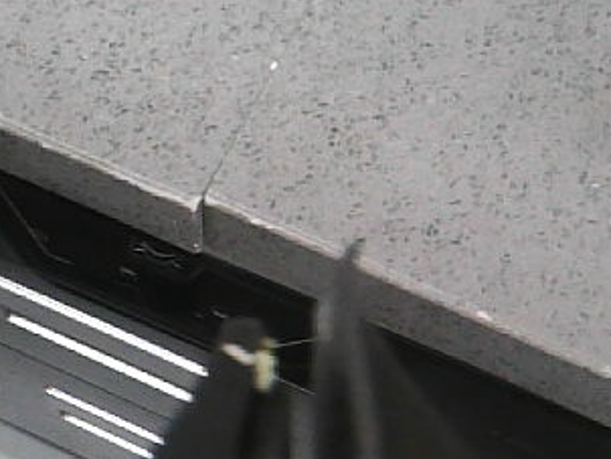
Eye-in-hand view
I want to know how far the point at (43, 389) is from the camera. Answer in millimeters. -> 834 mm.
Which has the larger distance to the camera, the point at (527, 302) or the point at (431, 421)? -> The point at (527, 302).
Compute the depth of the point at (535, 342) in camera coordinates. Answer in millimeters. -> 311 mm.
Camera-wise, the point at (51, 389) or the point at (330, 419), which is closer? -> The point at (330, 419).
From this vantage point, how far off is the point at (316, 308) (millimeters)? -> 397 mm.
